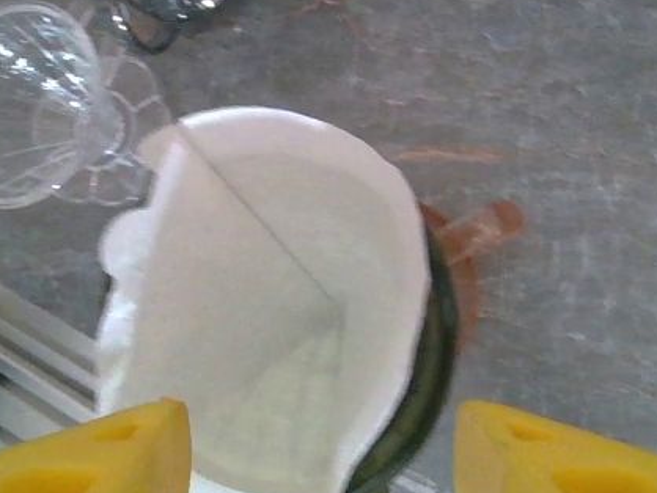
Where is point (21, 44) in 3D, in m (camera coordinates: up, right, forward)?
(0.109, -0.166, 0.320)

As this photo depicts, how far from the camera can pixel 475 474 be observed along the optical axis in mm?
86

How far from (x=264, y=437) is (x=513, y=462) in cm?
12.9

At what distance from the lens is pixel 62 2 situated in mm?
393

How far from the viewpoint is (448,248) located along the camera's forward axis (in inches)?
9.93

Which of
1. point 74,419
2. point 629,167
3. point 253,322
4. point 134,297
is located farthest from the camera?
point 74,419

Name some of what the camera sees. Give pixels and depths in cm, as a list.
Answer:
- dripper (437,333): 16.4 cm

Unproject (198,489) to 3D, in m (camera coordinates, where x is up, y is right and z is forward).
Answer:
(-0.067, -0.036, 0.174)

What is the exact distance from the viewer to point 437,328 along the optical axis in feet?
0.54

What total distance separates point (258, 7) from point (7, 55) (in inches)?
5.60

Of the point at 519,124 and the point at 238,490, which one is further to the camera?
the point at 519,124

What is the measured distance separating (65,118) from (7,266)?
0.358 ft

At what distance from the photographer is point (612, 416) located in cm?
30.1

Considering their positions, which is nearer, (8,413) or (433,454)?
(433,454)

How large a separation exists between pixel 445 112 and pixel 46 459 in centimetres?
28.5

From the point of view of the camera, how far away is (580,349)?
1.000 feet

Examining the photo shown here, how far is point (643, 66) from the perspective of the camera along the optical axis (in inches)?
11.71

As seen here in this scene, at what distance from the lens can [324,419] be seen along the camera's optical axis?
19.4 centimetres
